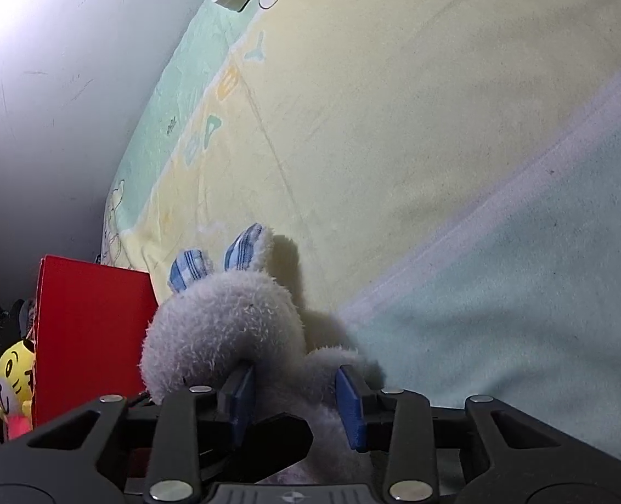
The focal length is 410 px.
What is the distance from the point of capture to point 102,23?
0.513m

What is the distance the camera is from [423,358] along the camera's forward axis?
149 millimetres

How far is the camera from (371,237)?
184 mm

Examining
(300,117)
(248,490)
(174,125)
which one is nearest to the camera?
(248,490)

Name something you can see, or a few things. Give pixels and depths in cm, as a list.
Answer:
- yellow tiger toy [14, 377]: 36.7 cm
- red container [91, 338]: 32.6 cm

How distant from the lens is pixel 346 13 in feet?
0.761

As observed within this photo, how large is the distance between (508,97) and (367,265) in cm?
9.5

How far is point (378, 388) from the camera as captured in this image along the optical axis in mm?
162

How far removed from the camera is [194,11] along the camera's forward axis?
0.548m

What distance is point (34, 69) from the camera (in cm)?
52.9

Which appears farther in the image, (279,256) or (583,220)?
(279,256)

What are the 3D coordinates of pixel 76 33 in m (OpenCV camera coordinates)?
(-0.369, -0.358, 0.509)

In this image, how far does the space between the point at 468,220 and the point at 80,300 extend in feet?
1.129

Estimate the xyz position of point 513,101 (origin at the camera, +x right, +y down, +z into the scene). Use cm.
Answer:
(7.7, -5.8, 13.5)

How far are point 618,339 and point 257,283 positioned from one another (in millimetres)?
120

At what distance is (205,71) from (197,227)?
20.2 centimetres

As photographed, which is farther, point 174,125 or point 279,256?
point 174,125

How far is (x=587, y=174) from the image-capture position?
109 mm
